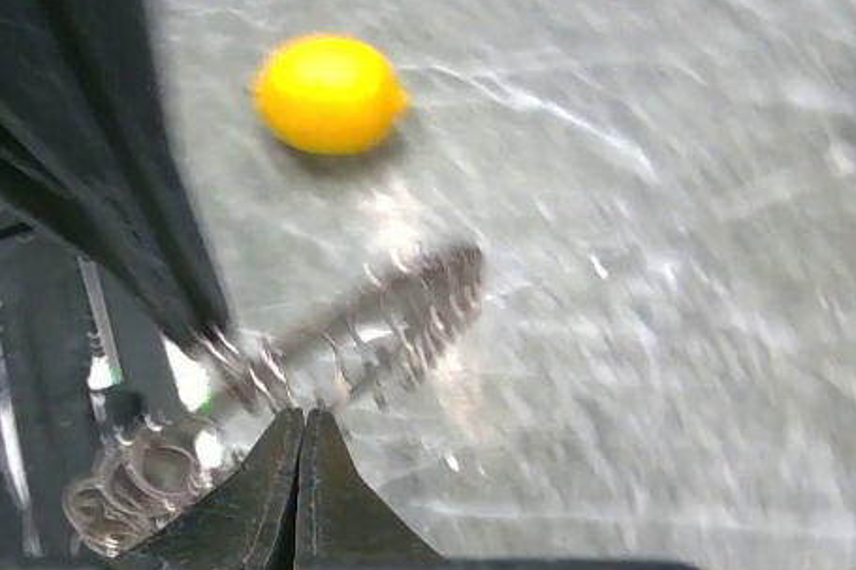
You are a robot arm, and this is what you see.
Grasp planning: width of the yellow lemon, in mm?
The width of the yellow lemon is 79 millimetres.
